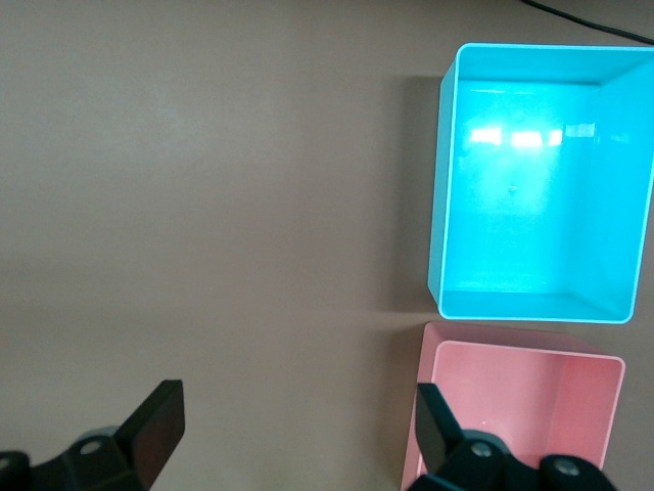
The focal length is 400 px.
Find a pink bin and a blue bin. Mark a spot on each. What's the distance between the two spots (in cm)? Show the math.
Pink bin: pixel (539, 389), depth ≈ 59.4 cm
Blue bin: pixel (546, 152), depth ≈ 54.8 cm
Offset across the image ≈ 34.7 cm
Depth offset = 59.4 - 54.8 = 4.6 cm
Total distance = sqrt(offset across the image^2 + depth offset^2) = sqrt(34.7^2 + 4.6^2) = 35.0 cm
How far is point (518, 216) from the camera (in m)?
0.562
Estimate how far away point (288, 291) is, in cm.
58.1
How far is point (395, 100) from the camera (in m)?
0.538
